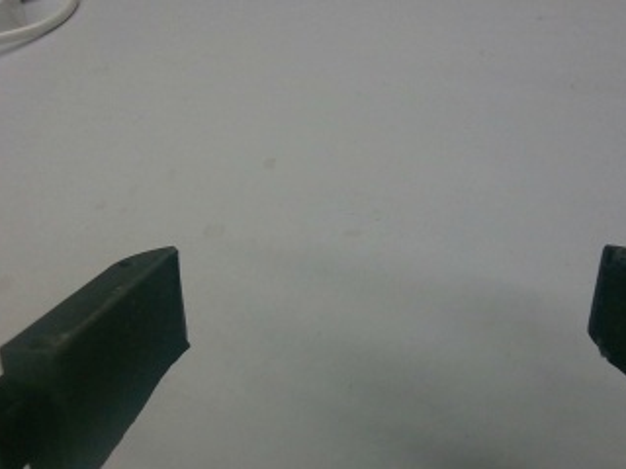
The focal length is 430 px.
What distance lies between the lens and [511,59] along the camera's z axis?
8.92 inches

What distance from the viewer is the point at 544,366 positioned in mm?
126

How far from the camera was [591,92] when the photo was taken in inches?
7.89

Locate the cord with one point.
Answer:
(18, 32)

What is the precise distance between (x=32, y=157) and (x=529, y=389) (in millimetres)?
257

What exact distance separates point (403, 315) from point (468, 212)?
0.054 m

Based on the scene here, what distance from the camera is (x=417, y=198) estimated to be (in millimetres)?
176

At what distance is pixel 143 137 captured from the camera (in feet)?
0.761

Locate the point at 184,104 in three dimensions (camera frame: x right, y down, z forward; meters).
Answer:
(-0.072, -0.074, 0.246)

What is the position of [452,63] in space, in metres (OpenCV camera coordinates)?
(0.079, -0.096, 0.233)

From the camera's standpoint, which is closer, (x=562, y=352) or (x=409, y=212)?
(x=562, y=352)

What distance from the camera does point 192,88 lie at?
10.02 inches

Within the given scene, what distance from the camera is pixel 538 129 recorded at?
190 mm

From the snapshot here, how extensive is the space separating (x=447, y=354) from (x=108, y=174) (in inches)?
7.02

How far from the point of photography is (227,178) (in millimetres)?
201

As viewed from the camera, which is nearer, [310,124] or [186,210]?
[186,210]

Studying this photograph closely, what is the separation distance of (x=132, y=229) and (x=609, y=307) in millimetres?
176

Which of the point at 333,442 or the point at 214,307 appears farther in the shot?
the point at 214,307
